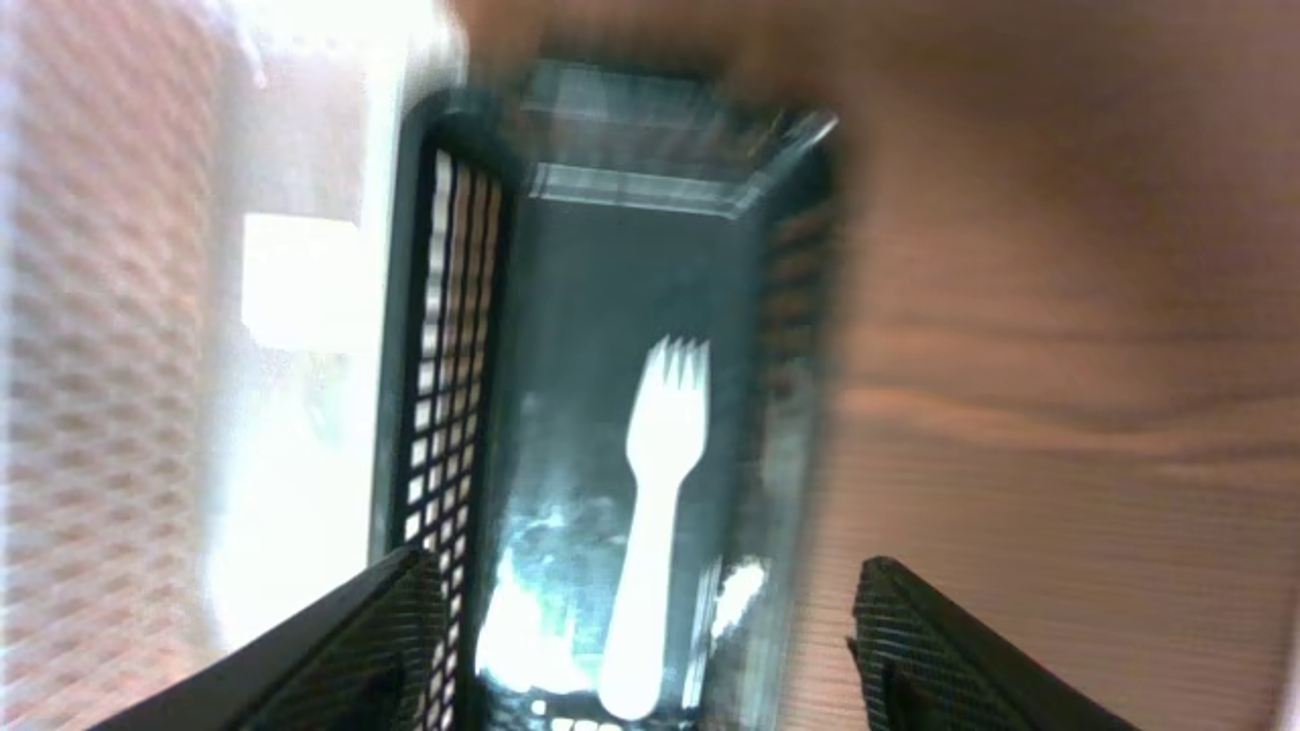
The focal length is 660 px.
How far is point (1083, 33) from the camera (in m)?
0.248
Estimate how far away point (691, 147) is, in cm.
25.7
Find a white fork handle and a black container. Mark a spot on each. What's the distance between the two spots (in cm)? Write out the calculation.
White fork handle: at (638, 622), depth ≈ 27.8 cm
Black container: at (616, 212), depth ≈ 25.9 cm
Difference across the image ≈ 16.9 cm
Depth difference = 27.8 - 25.9 = 1.9 cm
Total distance = √(difference across the image² + depth difference²) = √(16.9² + 1.9²) = 17.0 cm
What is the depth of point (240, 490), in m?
0.279
